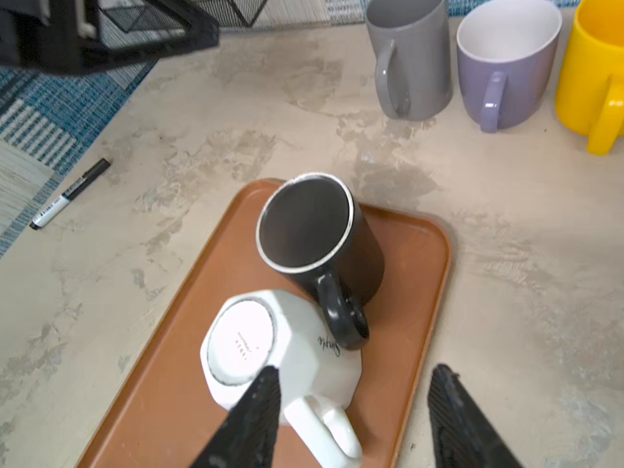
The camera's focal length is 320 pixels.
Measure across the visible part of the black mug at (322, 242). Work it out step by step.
Physical size: about 12.0 cm
Opposite edges: (276, 190), (371, 298)
Apparent size = sqrt((371 - 276)^2 + (298 - 190)^2) = 144 px
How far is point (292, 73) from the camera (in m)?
0.52
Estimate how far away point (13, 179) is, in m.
0.58
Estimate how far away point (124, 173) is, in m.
0.53
